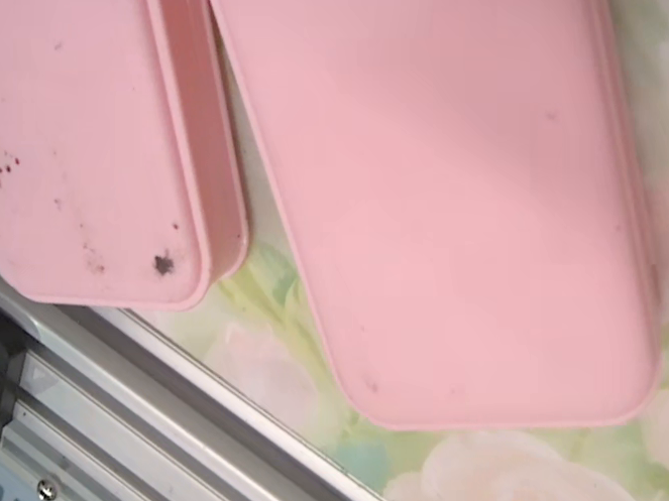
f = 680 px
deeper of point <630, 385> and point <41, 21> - point <41, 21>
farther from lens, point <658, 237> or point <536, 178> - point <658, 237>
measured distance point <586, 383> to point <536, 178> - 0.05m
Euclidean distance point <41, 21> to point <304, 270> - 0.10m
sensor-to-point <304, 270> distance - 0.19m
